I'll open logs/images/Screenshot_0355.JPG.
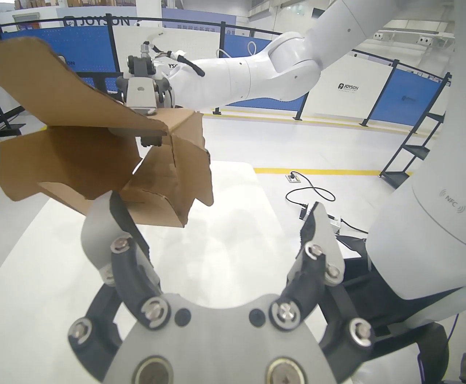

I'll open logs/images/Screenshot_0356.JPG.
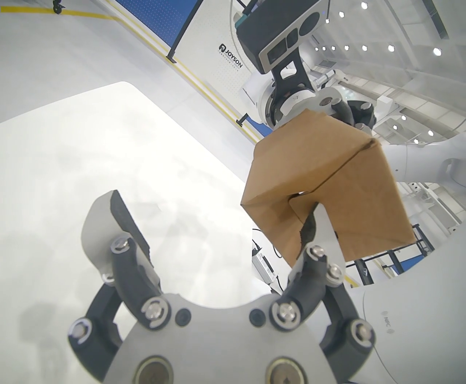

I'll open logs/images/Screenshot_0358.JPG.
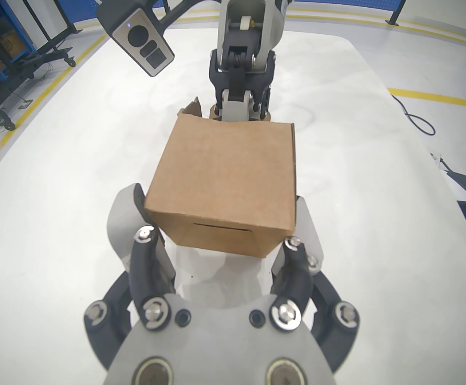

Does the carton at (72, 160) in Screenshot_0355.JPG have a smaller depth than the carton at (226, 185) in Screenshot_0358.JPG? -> No.
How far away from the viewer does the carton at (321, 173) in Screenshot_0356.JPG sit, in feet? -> 0.3 ft.
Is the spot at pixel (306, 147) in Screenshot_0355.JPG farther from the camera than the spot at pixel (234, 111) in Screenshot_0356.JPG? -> No.
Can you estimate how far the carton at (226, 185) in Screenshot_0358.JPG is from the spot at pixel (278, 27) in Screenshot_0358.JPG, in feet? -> 0.5 ft.
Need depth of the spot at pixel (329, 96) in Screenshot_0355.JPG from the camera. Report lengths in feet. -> 9.5 ft.
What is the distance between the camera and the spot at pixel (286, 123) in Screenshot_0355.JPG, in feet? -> 9.4 ft.
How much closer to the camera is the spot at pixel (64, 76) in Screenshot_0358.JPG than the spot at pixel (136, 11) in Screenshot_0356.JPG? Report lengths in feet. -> 1.9 ft.
